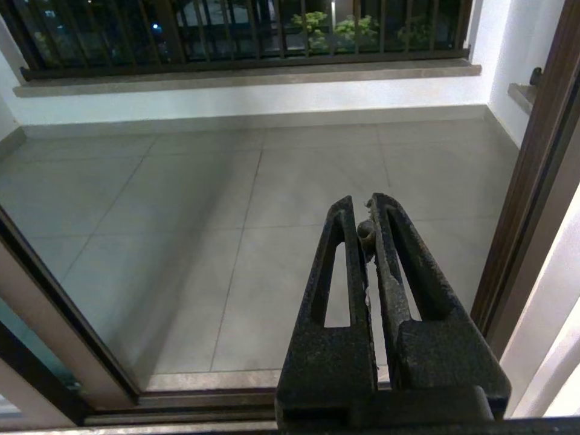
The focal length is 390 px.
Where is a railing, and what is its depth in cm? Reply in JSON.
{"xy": [83, 38], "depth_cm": 222.7}
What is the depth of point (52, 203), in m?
1.680
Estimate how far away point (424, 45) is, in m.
2.325
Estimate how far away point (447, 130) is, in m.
1.974
